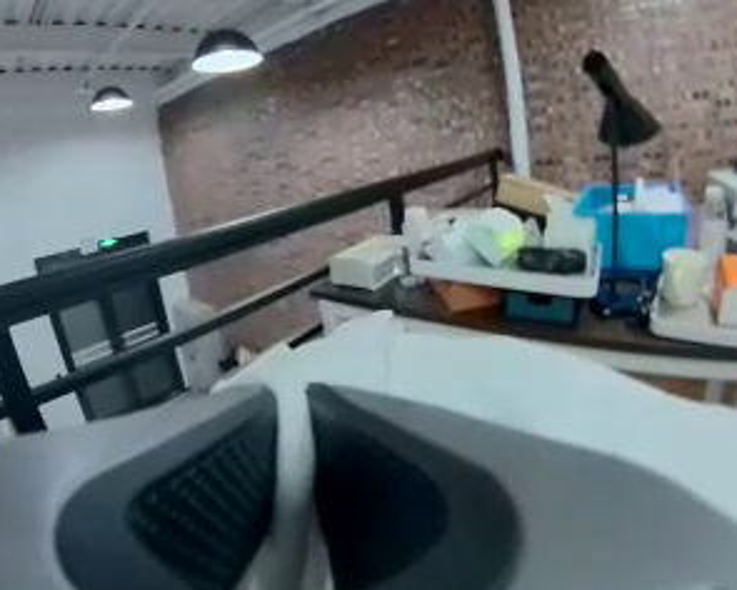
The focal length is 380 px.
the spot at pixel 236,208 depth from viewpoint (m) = 4.73
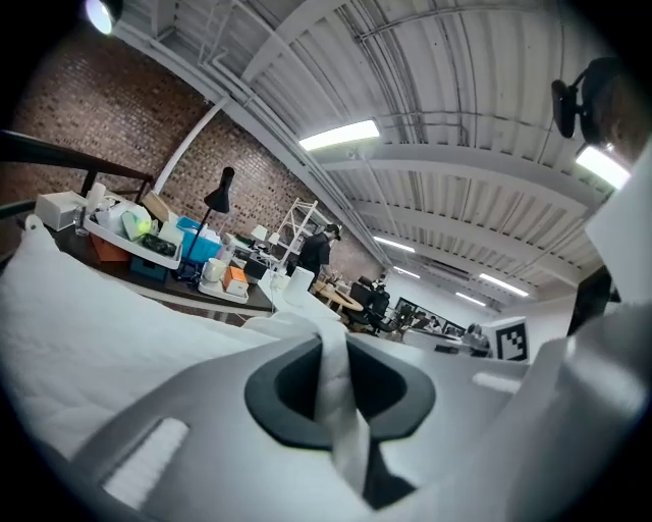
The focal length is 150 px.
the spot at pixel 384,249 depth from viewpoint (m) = 5.02
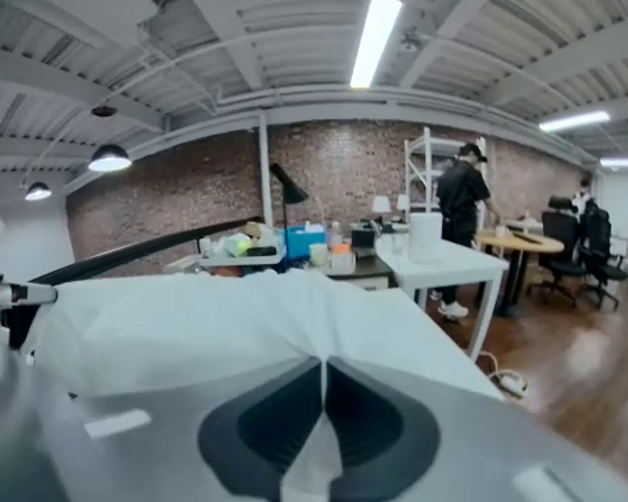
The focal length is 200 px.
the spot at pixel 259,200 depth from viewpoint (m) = 2.95
